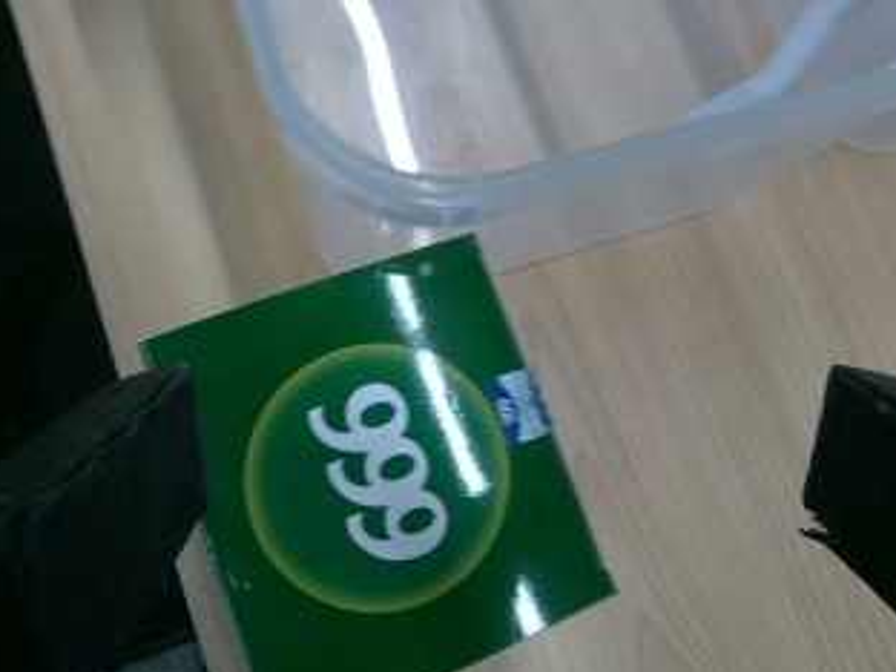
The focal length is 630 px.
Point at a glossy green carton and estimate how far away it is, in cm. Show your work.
Position in the image: (400, 538)
Edges: (208, 537), (545, 424)
Apparent size = sqrt((545 - 208)**2 + (537 - 424)**2) = 355 px
Physical size ~ 7.2 cm
Depth = focal length * physical size / apparent size = 630 * 7.2 / 355 = 12.8 cm
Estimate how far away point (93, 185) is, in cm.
20.3
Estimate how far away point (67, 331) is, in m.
0.264
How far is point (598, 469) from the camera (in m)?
0.216
